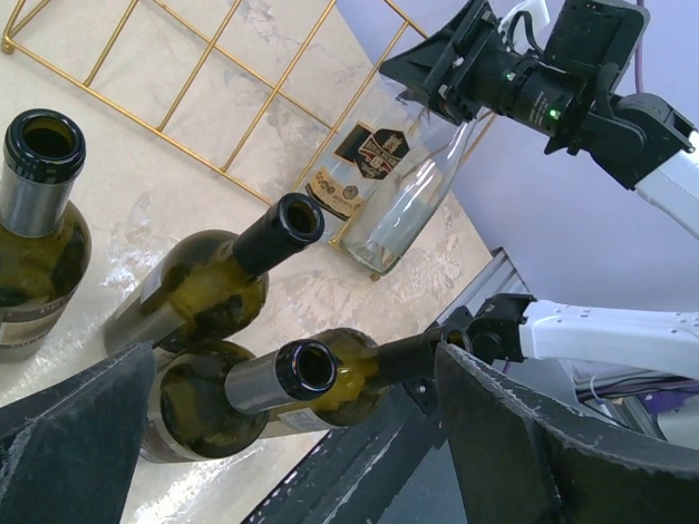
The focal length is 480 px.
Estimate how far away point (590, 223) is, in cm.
77.4
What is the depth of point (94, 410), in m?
0.105
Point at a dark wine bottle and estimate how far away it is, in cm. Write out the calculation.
Position in the image: (195, 301)
Opposite edges: (177, 244), (252, 319)
Size in pixels = √((252 − 177)² + (319 − 244)²) = 106 px
Physical size ≈ 7.1 cm
Depth = focal length × physical size ÷ size in pixels = 480 × 7.1 ÷ 106 = 32.2 cm
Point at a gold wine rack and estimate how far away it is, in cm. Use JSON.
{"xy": [11, 44], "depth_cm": 47.9}
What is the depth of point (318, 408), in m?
0.346
